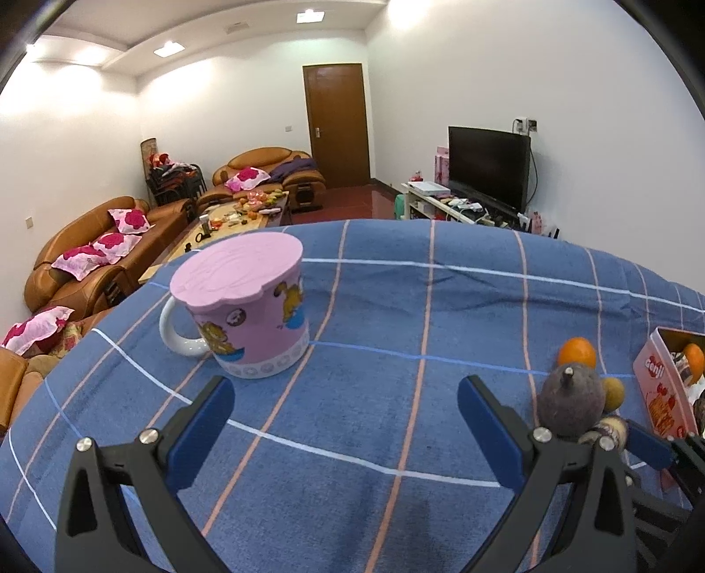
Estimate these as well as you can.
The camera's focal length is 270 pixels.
(1) 1 meter: is the point at (202, 113) farther than that from the camera?
[A] No [B] Yes
Solution: [B]
(2) 2 meters: is the point at (365, 161) farther than that from the camera?
[A] Yes [B] No
Solution: [A]
(3) 0.1 meters: is the point at (281, 248) farther than that from the camera?
[A] Yes [B] No
Solution: [A]
(4) 0.93 meters: is the point at (466, 106) farther than that from the camera?
[A] Yes [B] No
Solution: [A]
(5) 0.2 meters: is the point at (423, 484) farther than that from the camera?
[A] Yes [B] No
Solution: [B]
(6) 2 meters: is the point at (306, 147) farther than that from the camera?
[A] Yes [B] No
Solution: [A]
(7) Straight-line distance, the point at (306, 147) to the point at (202, 113)?
[A] 0.51 meters [B] 1.78 meters [C] 0.27 meters [D] 0.95 meters
Solution: [B]
(8) Give me the range from the camera to the point at (330, 464).
[A] 0.13 meters [B] 0.08 meters
Solution: [A]
